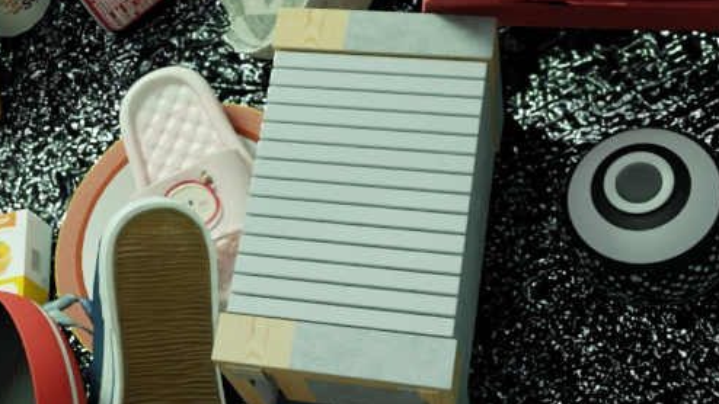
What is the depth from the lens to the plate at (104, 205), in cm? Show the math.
Edge pixels: (258, 109), (72, 332)
True size across the line of sight ≈ 22.4 cm
Size in pixels = √((258 − 72)² + (332 − 109)²) = 290 px
Focal length ≈ 1340 px
Distance = focal length × true size ÷ size in pixels = 1340 × 22.4 ÷ 290 = 103.5 cm
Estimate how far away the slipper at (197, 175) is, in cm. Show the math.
Edge pixels: (122, 99), (235, 263)
True size across the line of sight ≈ 15.0 cm
Size in pixels = √((235 − 122)² + (263 − 99)²) = 199 px
Distance = focal length × true size ÷ size in pixels = 1340 × 15.0 ÷ 199 = 101.0 cm
